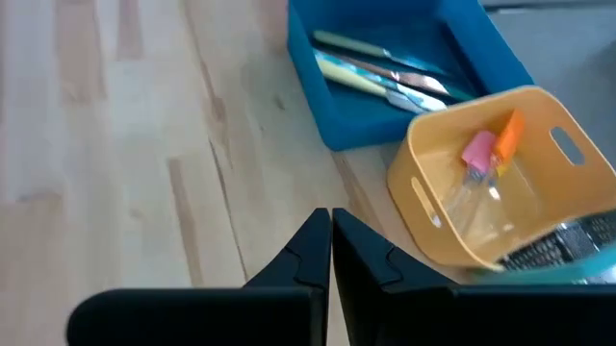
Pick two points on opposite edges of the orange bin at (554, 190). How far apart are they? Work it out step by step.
True span ≈ 21.1 cm
Opposite edges: (406, 222), (580, 128)
Span in the image = √((580 − 406)² + (222 − 128)²) = 198 px
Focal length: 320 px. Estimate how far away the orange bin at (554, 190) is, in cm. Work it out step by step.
Distance from the camera = focal length × true span / span in the image = 320 × 21.1 / 198 = 34.1 cm
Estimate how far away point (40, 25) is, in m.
0.336
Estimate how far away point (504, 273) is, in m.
0.250
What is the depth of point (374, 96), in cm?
38.7
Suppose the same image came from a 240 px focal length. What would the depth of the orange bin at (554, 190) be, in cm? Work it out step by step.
Distance from the camera = focal length × true span / span in the image = 240 × 21.1 / 198 = 25.6 cm
